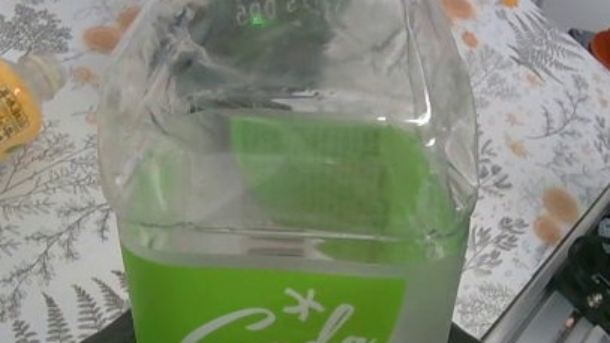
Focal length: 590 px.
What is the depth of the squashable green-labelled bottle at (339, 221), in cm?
8.2
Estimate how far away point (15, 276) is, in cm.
35.4
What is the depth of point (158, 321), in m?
0.085
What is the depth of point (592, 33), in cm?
76.3
